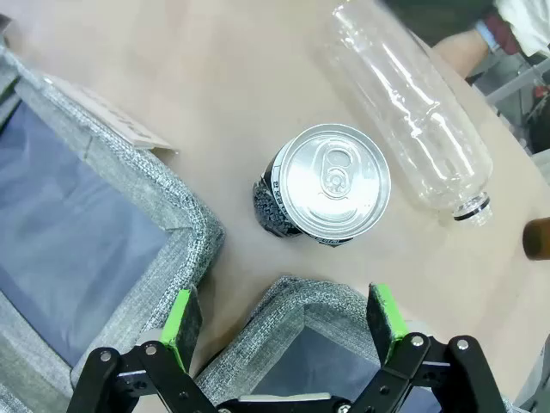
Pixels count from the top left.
[INFO] real distance point (x=436, y=224) to point (x=100, y=54): 0.386 m
[INFO] depth to point (x=258, y=280): 0.256 m
[INFO] point (x=455, y=233) camera distance: 0.290 m
[INFO] Distance (point (x=455, y=233), point (x=47, y=269)): 0.398 m
[INFO] point (x=203, y=103) depth from viewpoint: 0.268 m
[INFO] depth reading for point (x=100, y=54): 0.259 m
[INFO] point (x=436, y=224) distance to camera: 0.288 m
[INFO] point (x=362, y=355) observed depth: 0.249 m
